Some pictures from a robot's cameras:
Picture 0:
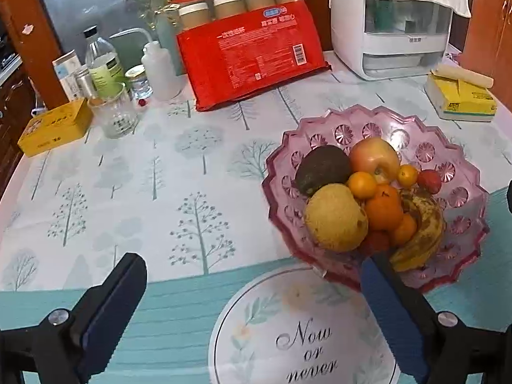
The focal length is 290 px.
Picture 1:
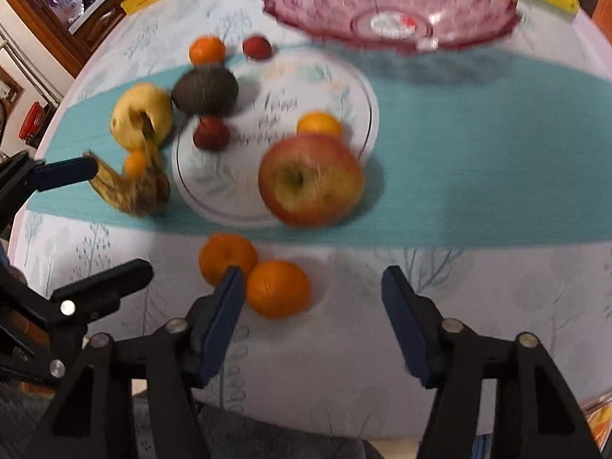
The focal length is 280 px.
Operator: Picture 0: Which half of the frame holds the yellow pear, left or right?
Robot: Right
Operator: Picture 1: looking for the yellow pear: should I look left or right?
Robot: Left
